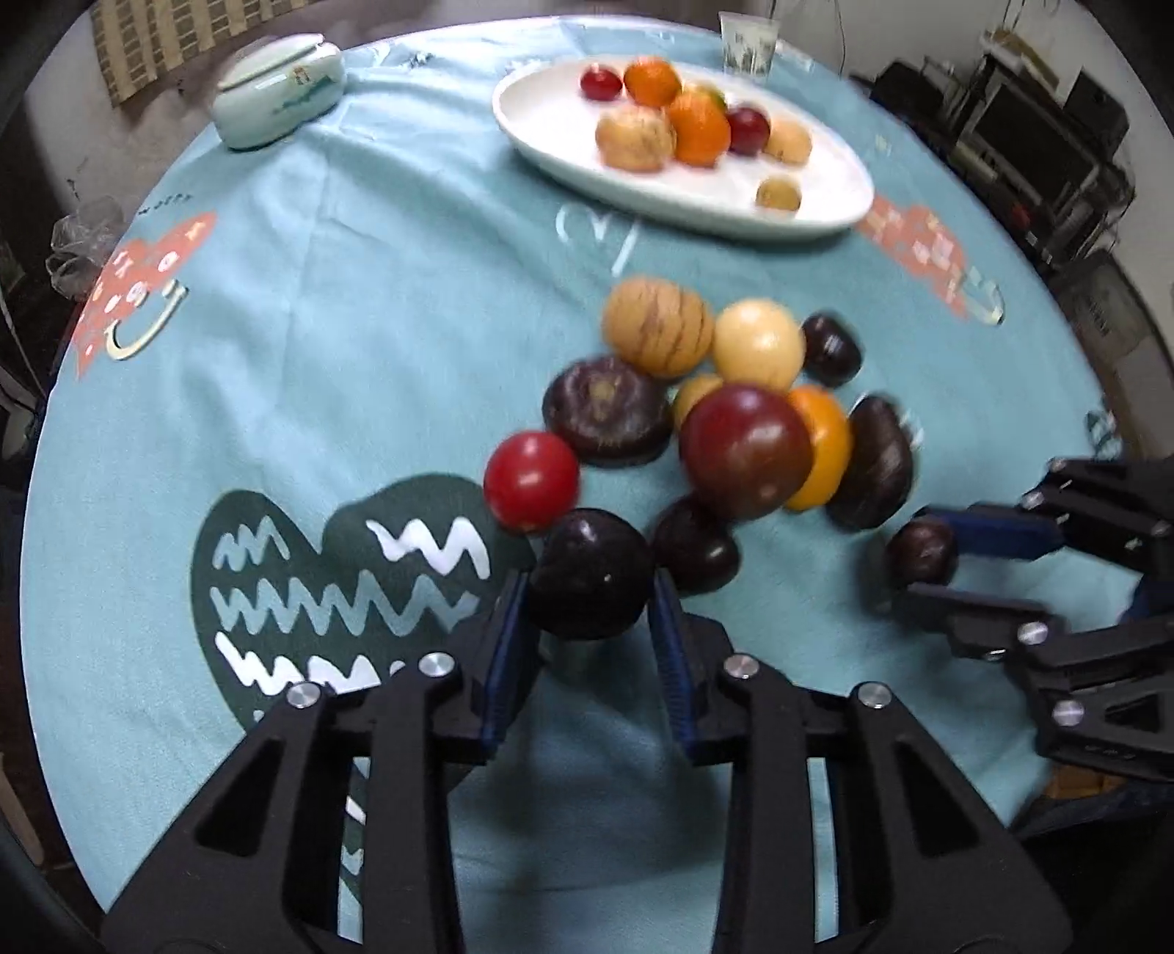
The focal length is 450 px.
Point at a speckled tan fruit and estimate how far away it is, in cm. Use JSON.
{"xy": [658, 326], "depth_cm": 14.6}
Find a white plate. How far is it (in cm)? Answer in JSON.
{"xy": [544, 114], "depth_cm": 23.8}
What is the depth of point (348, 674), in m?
0.116
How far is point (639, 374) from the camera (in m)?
0.152
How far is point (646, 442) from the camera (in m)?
0.146
